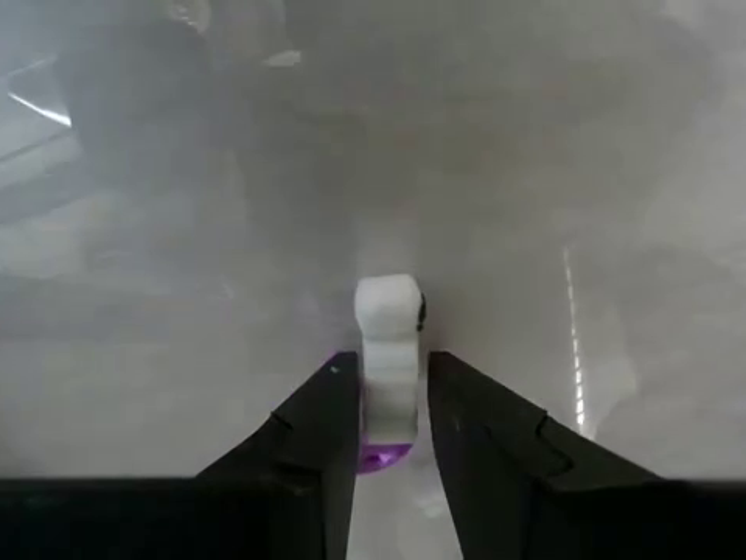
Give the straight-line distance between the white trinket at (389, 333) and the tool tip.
Around 1.5 cm.
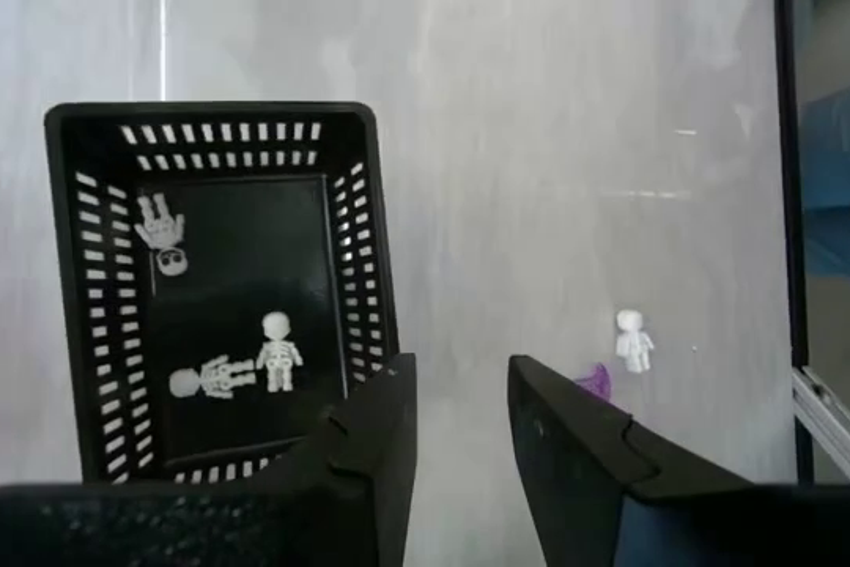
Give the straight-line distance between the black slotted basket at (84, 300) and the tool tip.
Around 13.9 cm.
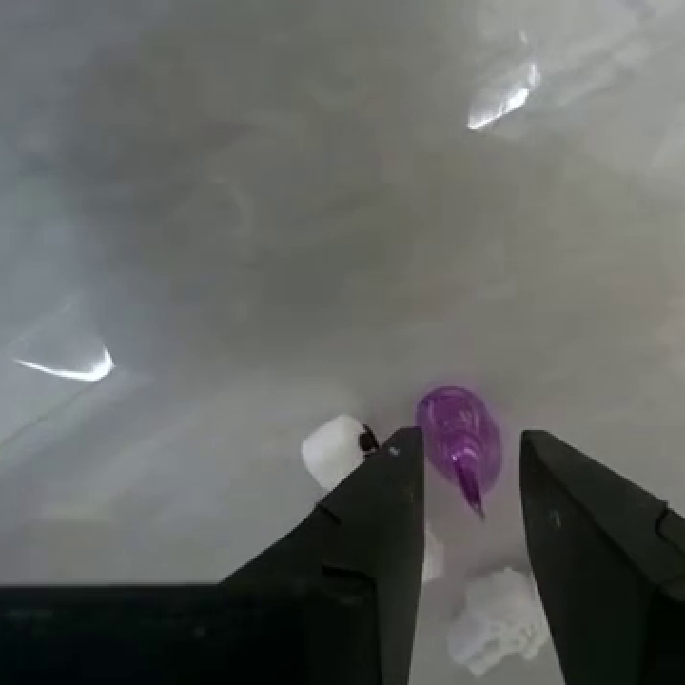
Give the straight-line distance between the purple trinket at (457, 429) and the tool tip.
Around 1.2 cm.
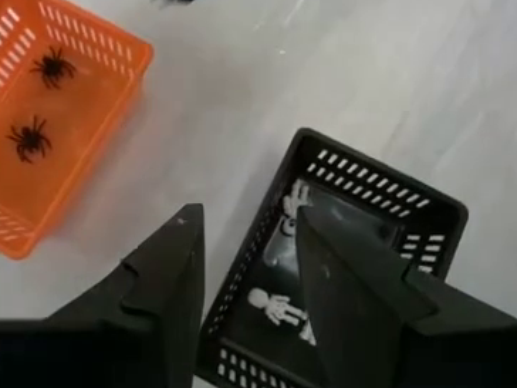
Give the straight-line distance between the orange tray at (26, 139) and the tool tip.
Around 26.1 cm.
